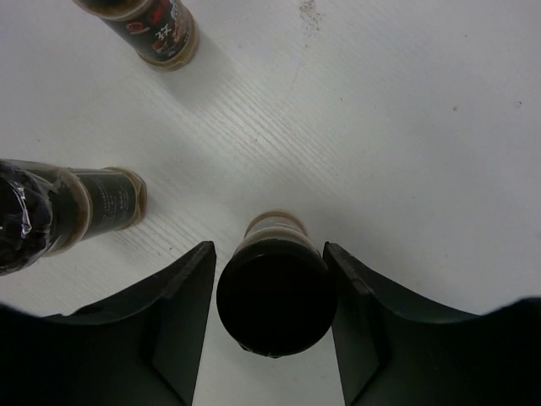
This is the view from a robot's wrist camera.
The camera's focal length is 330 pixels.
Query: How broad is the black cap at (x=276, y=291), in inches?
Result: ~1.5 in
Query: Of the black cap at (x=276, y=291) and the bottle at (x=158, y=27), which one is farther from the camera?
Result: The bottle
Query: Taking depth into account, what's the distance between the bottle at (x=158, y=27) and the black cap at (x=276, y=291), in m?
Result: ~0.135 m
